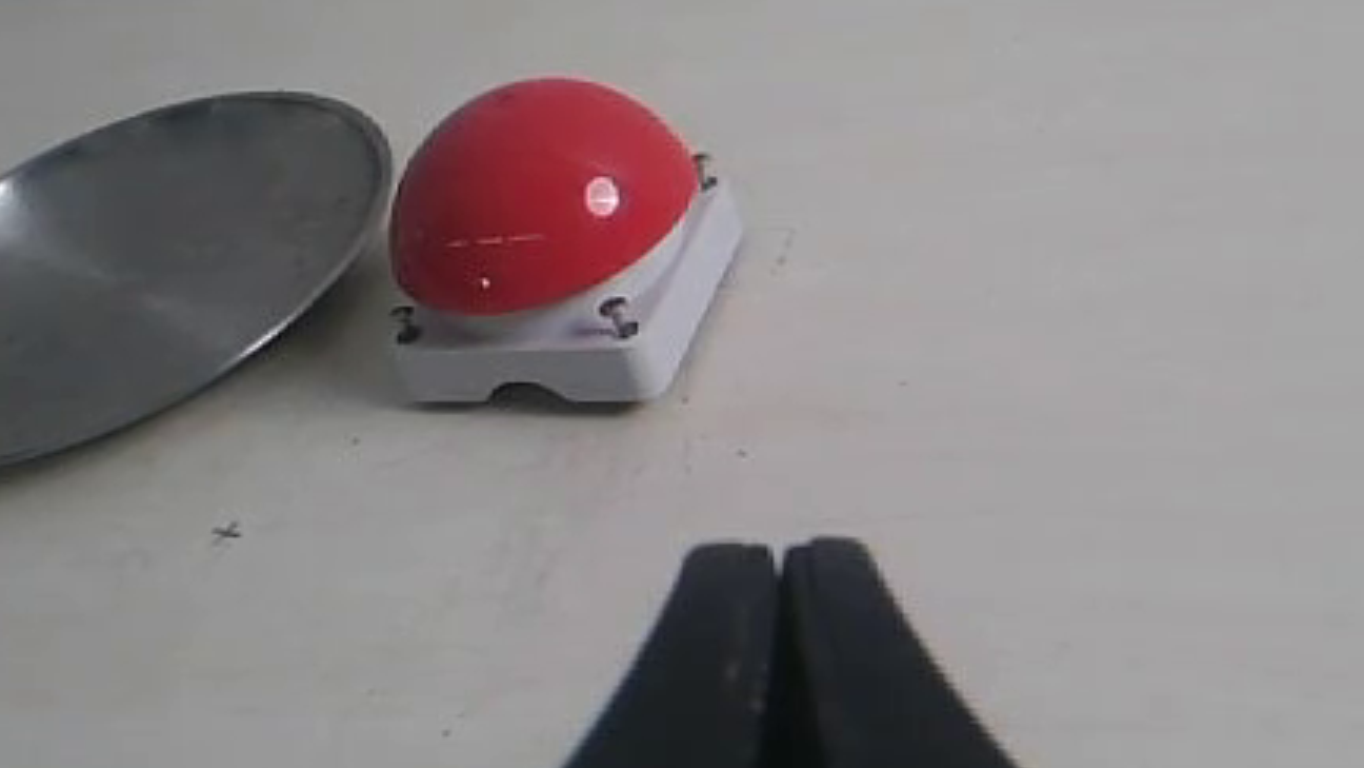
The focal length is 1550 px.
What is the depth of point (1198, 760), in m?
0.31
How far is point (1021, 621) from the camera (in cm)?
35.1
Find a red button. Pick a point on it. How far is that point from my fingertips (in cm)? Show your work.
Where the fingertips would meet: pixel (782, 660), depth ~ 12.0 cm
Red button: pixel (547, 188), depth ~ 43.5 cm
Ahead = object depth - fingertip depth = 43.5 - 12.0 = 31.5 cm
Right of the fingertips ~ -6.2 cm
Down from the fingertips ~ -4.4 cm
Straight-line distance = sqrt(ahead**2 + right**2 + down**2) = sqrt(31.5**2 + (-6.2)**2 + (-4.4)**2) = 32.4 cm
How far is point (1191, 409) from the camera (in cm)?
39.2
